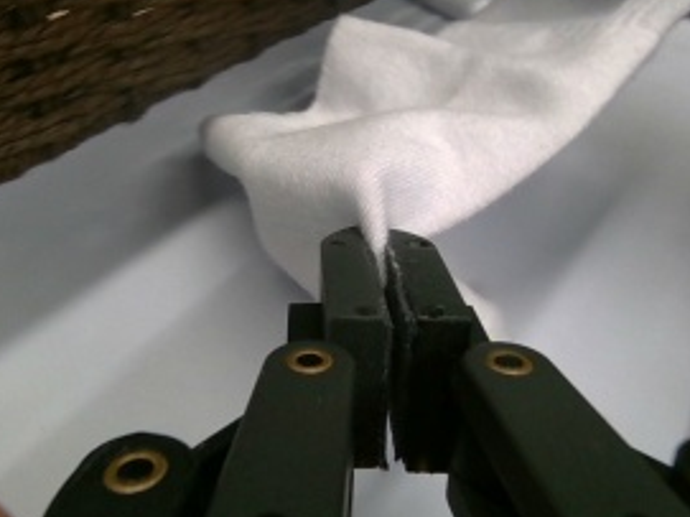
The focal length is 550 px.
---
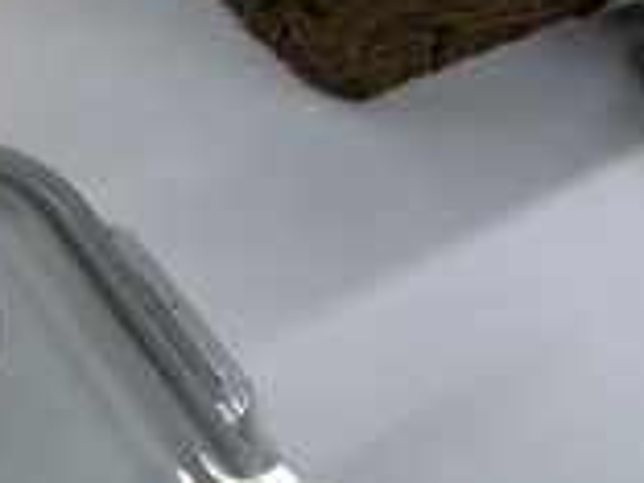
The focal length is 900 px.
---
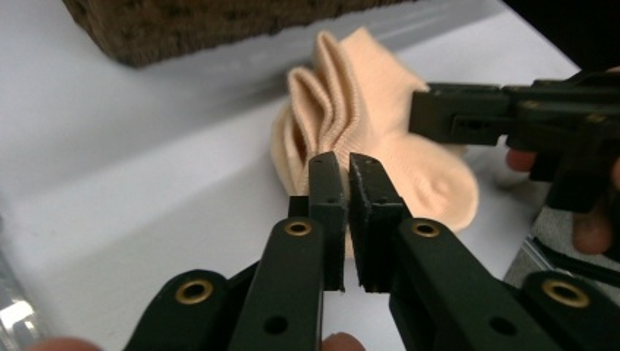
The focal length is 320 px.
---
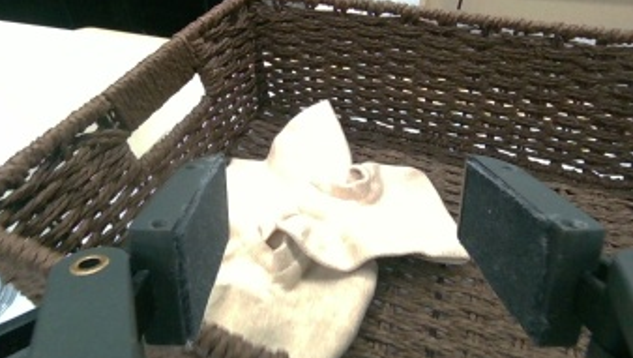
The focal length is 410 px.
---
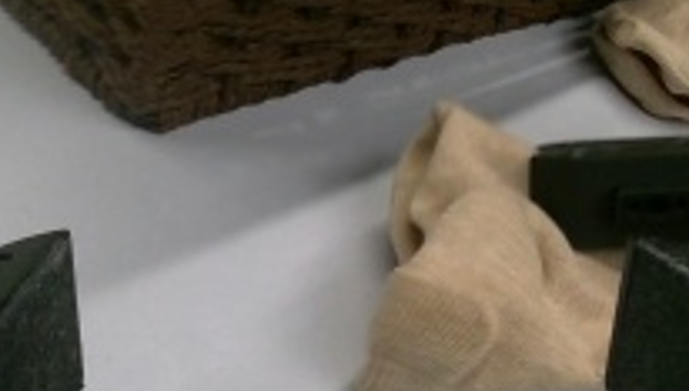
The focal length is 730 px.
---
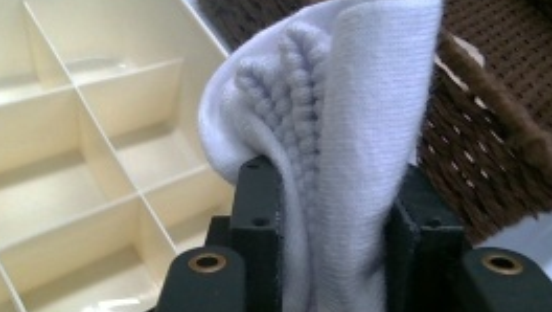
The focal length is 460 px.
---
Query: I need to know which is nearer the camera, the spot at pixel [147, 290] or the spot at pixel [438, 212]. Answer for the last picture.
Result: the spot at pixel [438, 212]
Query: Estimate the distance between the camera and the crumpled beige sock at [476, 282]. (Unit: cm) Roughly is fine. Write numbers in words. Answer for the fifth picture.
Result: fifteen centimetres
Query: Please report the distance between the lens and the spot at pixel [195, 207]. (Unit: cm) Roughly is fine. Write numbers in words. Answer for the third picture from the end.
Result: eight centimetres
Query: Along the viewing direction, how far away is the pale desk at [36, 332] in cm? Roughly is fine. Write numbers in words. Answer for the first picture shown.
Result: twelve centimetres
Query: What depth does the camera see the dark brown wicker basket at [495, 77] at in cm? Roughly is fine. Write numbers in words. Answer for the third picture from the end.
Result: thirty centimetres
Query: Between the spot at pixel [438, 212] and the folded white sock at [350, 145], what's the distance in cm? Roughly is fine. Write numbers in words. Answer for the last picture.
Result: two centimetres
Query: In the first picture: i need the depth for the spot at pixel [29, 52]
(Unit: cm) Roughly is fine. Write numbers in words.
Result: thirteen centimetres
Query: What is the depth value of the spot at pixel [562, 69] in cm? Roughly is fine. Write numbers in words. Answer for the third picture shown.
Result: thirty-one centimetres
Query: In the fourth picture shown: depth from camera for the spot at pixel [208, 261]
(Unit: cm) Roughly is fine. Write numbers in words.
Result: nine centimetres
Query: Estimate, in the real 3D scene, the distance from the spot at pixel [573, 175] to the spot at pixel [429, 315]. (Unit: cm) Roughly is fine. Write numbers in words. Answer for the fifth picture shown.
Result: five centimetres
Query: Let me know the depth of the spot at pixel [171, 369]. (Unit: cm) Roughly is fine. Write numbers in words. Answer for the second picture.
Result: fourteen centimetres
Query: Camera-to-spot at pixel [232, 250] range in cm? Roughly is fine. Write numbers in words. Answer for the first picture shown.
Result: fifteen centimetres
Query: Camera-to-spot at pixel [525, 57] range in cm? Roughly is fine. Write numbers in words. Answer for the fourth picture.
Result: twenty-eight centimetres
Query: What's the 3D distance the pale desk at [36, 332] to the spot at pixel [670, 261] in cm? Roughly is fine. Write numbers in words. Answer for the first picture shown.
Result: nineteen centimetres
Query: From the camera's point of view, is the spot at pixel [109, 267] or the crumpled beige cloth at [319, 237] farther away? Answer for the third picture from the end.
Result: the crumpled beige cloth at [319, 237]
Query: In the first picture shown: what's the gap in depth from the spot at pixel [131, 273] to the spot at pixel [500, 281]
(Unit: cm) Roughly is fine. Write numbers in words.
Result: three centimetres
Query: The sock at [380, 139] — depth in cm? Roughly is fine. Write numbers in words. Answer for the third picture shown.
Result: thirteen centimetres
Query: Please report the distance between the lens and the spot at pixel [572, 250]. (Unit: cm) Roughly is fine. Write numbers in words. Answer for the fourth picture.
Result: seven centimetres
